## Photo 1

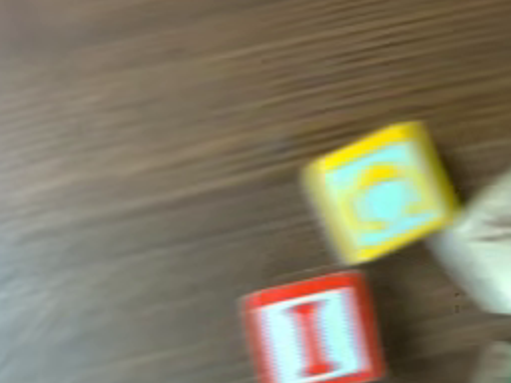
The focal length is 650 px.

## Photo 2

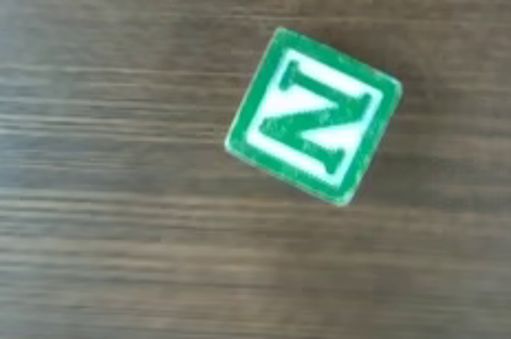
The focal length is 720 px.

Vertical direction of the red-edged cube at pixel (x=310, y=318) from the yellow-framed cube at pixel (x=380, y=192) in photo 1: down
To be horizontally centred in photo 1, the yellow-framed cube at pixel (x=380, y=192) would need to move left.
